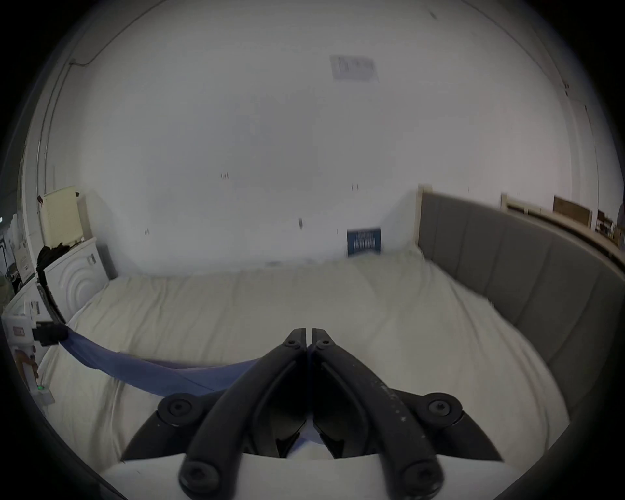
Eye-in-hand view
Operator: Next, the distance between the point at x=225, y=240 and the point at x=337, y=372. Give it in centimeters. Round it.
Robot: 96 centimeters
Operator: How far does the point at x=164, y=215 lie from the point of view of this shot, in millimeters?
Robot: 823 millimeters
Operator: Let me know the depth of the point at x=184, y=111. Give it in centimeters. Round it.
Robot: 63 centimeters
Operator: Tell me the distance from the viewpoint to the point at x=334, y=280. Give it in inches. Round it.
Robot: 27 inches
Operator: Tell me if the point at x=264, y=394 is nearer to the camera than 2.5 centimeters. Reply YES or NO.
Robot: NO
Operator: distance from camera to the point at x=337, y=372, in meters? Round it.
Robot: 0.07 meters
